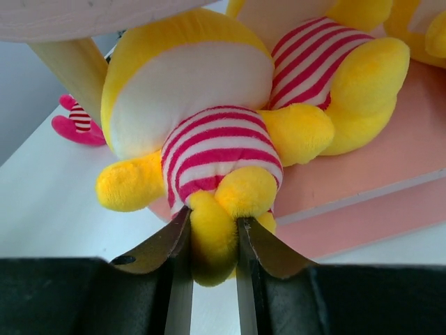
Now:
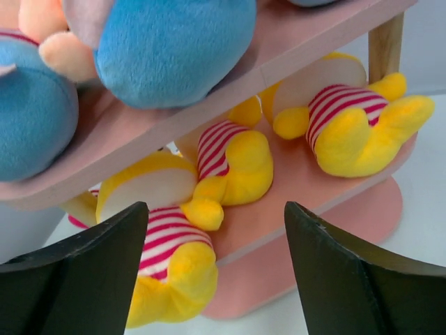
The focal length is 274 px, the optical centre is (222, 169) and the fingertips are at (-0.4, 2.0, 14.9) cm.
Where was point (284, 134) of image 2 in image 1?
[443, 51]
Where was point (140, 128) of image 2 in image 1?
out of view
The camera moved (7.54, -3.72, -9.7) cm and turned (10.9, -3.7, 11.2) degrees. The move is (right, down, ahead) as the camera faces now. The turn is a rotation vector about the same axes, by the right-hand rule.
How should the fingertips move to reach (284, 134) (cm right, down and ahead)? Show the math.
Match in image 1: (443, 51)
Lens distortion: small
Corrected for the turn = (443, 51) rotated by (-10.9, 3.7, -11.2) degrees = (433, 64)
Parallax in x = 433 - 284 = 149 px
Pixels from centre = 433 - 222 = 211 px
Depth = (focal length · move right - pixels from centre · move ahead) / parallax = (274 · 7.54 - 211 · (-9.7)) / 149 = (2065.96 - (-2046.7)) / 149 = 4112.66 / 149 = 27.6 cm
Right of the camera = (x - centre x) · depth / focal length = (284 - 222) · 27.6 / 274 = 6.2 cm
Down from the camera = (y - centre y) · depth / focal length = (134 - 169) · 27.6 / 274 = -3.5 cm
From the fingertips = (right, down, depth) - fingertips = (6.2, -3.5, 27.6) - (-0.4, 2.0, 14.9) = (6.6, -5.5, 12.7) cm
If I closed now, would that point be between the fingertips? no
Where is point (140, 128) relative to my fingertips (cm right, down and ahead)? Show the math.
Match in image 1: out of view, so can't triangulate
Depth ≈ 16.6 cm
Right of the camera = (x - centre x) · depth / focal length = (140 - 222) · 16.6 / 274 = -5.0 cm
Down from the camera = (y - centre y) · depth / focal length = (128 - 169) · 16.6 / 274 = -2.5 cm
From the fingertips = (right, down, depth) - fingertips = (-5.0, -2.5, 16.6) - (-0.4, 2.0, 14.9) = (-4.6, -4.5, 1.7) cm
If I closed now, would that point be between the fingertips? no
